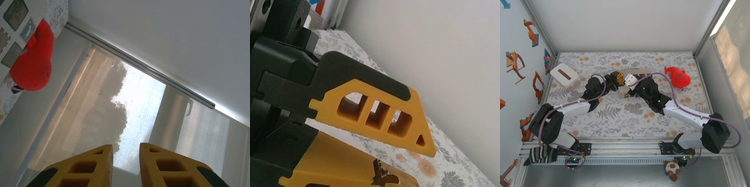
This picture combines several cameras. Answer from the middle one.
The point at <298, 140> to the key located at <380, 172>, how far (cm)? 4.3
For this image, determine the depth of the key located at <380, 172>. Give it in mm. 122
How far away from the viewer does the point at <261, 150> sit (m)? 0.103
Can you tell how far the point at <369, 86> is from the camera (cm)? 9.5
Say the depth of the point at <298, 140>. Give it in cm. 12.5
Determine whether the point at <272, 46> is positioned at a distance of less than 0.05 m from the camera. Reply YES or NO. NO
